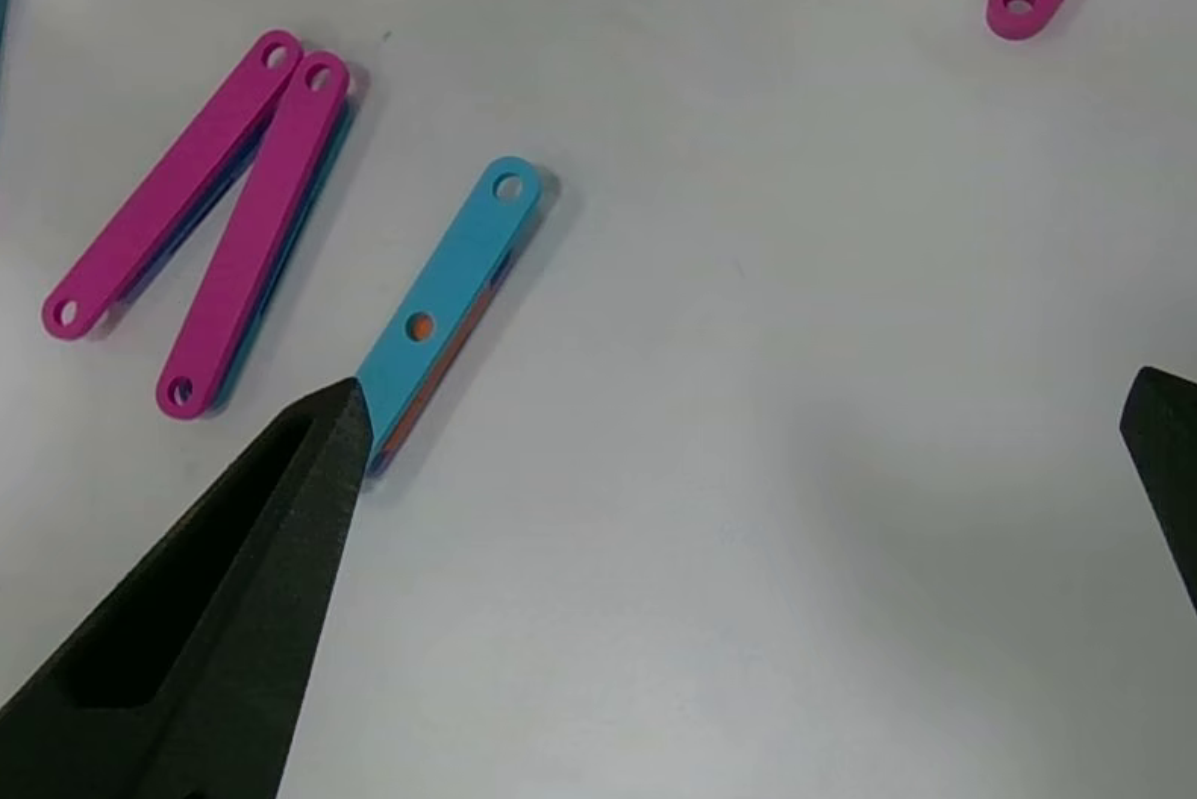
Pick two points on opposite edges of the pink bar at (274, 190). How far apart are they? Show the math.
Actual size ~ 12.8 cm
Edges: (177, 417), (333, 55)
Size in pixels = sqrt((333 - 177)**2 + (417 - 55)**2) = 394 px
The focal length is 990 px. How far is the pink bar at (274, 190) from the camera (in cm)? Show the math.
Distance from the camera = focal length * actual size / size in pixels = 990 * 12.8 / 394 = 32.2 cm
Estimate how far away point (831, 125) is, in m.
0.292
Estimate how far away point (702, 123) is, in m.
0.301
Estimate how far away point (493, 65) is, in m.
0.321
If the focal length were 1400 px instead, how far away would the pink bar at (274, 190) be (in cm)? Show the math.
Distance from the camera = focal length * actual size / size in pixels = 1400 * 12.8 / 394 = 45.5 cm
